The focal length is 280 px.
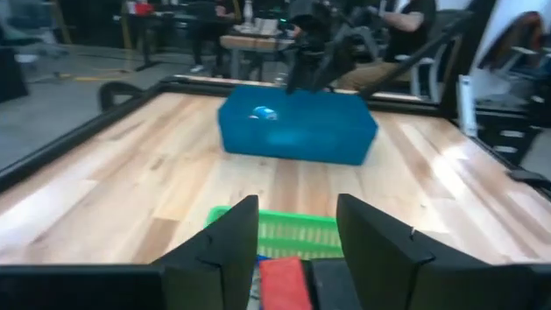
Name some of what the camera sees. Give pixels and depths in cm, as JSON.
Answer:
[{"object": "green tray", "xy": [291, 228], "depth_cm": 26.4}]

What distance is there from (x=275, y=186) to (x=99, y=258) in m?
0.23

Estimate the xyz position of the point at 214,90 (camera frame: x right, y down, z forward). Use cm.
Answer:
(-16.7, -17.5, 77.4)

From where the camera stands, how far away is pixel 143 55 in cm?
470.7

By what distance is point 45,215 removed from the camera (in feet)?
1.04

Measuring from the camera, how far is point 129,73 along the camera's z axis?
4084 mm

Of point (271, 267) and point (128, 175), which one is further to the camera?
point (128, 175)

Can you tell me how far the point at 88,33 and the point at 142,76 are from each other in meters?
1.63

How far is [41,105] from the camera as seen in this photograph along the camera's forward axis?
9.780 feet

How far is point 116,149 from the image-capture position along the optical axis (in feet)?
1.54

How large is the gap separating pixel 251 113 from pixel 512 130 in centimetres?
67.1

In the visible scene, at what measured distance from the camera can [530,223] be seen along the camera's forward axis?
37.1cm

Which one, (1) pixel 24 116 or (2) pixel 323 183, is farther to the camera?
(1) pixel 24 116

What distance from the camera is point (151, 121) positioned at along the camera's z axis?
58.5 centimetres

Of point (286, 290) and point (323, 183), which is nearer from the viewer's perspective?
point (286, 290)

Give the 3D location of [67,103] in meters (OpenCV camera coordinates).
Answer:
(-2.288, -0.564, 3.094)

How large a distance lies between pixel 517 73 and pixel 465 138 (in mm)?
4945

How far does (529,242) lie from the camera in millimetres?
338
